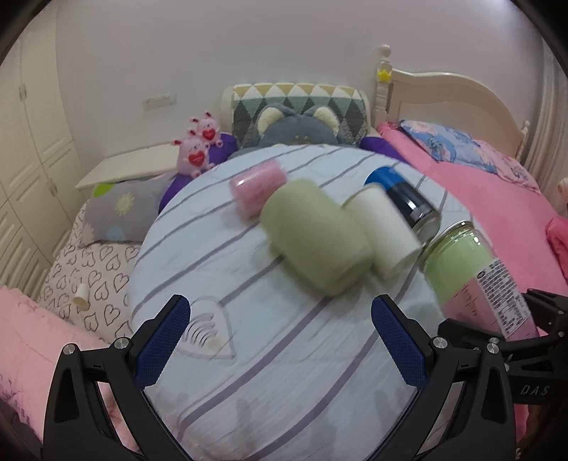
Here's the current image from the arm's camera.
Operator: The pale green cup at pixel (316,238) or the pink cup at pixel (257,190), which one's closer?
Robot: the pale green cup
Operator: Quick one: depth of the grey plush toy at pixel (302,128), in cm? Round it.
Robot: 84 centimeters
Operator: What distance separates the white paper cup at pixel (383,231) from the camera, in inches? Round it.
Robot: 8 inches
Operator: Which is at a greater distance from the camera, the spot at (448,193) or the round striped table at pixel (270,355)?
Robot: the spot at (448,193)
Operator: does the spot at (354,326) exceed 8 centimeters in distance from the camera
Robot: yes
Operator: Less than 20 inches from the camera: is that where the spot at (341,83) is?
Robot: no
